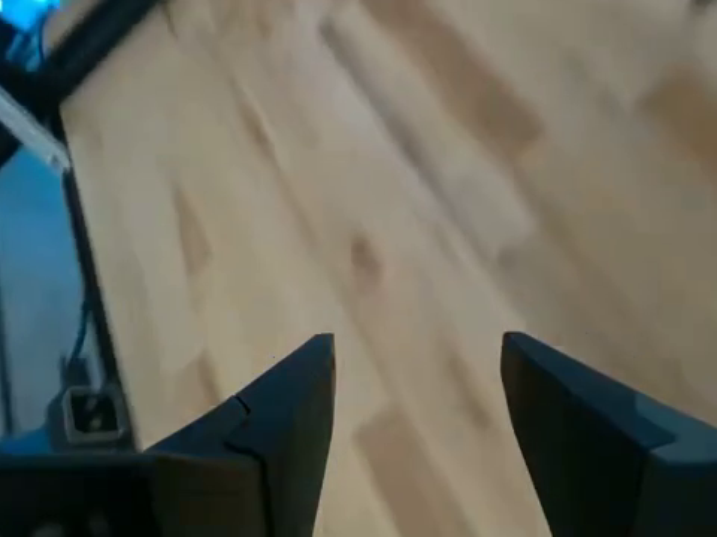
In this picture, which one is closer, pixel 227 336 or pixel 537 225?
pixel 537 225

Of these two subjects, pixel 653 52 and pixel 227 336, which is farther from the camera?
pixel 227 336

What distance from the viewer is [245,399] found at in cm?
7.4

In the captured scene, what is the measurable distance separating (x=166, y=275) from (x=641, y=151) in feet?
1.285

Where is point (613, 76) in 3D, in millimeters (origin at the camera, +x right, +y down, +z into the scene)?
(163, -123, 302)

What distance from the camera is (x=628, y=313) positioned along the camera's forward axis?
264 millimetres

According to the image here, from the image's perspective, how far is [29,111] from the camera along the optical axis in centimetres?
60.7

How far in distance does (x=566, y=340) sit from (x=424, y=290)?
0.095 meters

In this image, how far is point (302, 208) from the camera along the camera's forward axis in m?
0.394

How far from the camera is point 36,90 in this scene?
602mm

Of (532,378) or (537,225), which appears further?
(537,225)

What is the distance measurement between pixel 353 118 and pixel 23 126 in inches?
16.45

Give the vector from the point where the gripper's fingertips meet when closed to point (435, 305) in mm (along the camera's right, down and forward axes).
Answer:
(36, 6, 212)

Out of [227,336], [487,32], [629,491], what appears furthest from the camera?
[227,336]

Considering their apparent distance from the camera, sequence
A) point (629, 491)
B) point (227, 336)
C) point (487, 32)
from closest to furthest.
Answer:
point (629, 491) → point (487, 32) → point (227, 336)

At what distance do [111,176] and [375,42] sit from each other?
1.060 ft

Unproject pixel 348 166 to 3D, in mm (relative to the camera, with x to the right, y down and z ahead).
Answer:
(-7, -81, 383)

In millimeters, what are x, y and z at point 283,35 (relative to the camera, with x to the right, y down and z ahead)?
(-71, -221, 460)

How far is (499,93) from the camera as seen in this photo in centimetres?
33.7

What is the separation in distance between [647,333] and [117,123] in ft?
1.835

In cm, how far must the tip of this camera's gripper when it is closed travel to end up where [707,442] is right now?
5.8

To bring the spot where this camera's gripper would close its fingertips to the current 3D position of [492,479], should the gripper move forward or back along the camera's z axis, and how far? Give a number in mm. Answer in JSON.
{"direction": "forward", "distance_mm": 168}

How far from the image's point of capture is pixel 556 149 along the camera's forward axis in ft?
1.008

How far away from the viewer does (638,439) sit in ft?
0.195

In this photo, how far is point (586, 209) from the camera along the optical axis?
11.39 inches

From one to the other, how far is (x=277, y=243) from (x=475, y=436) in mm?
213

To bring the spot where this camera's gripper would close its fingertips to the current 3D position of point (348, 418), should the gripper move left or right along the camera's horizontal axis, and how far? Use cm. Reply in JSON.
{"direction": "left", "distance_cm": 2.2}
